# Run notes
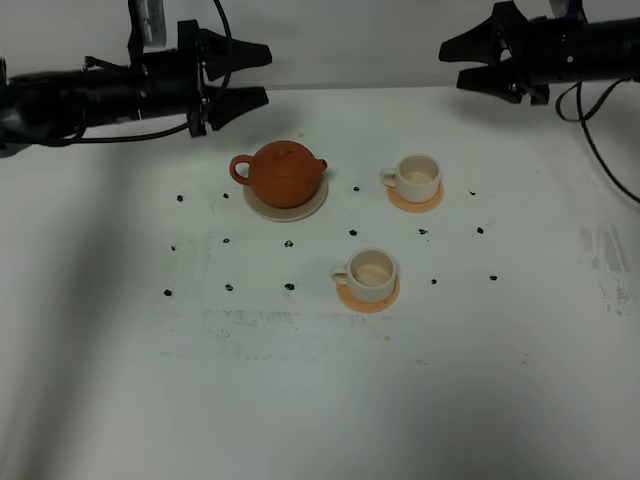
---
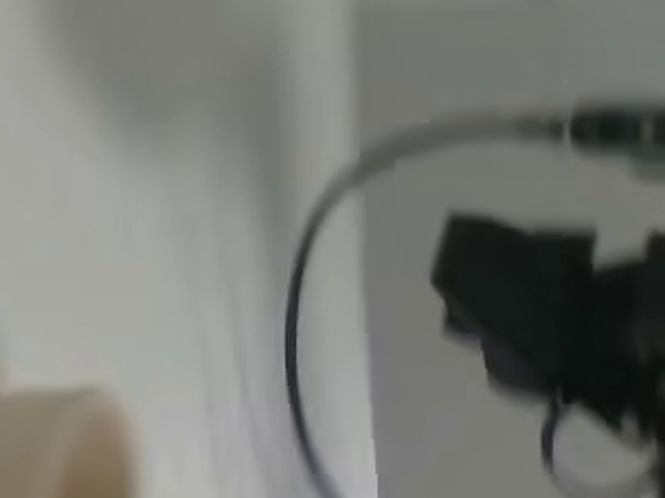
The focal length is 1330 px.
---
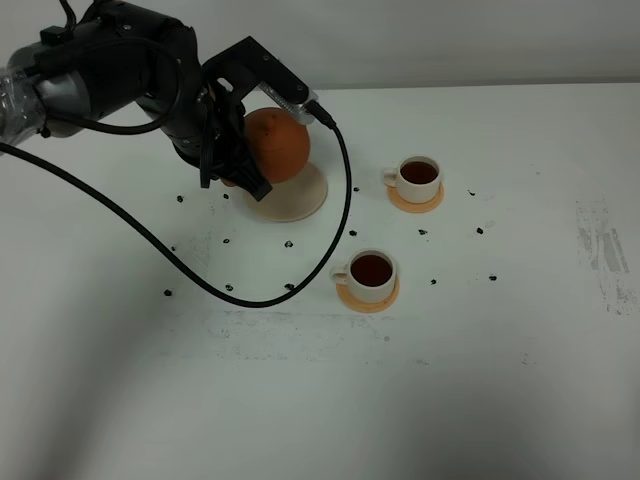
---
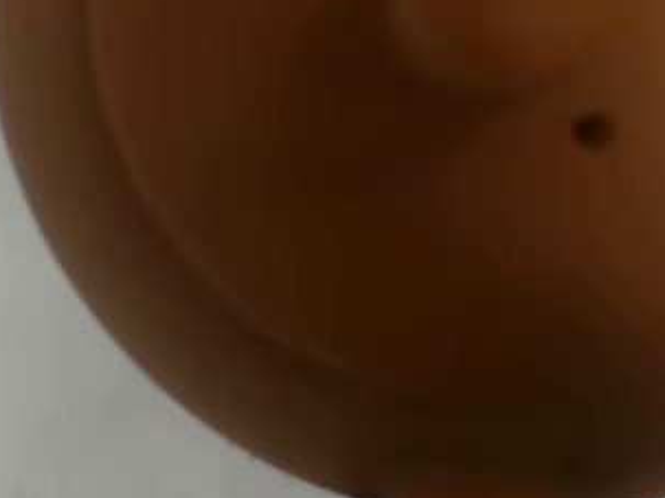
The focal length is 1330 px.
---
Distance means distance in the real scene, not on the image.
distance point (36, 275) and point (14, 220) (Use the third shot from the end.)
1.8 centimeters
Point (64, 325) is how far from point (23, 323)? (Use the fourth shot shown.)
0.8 centimeters
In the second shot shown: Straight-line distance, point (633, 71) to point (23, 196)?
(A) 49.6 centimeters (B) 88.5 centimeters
(A)
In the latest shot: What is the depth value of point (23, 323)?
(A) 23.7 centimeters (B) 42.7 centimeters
(A)
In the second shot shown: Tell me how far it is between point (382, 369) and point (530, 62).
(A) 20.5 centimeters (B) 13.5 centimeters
(A)
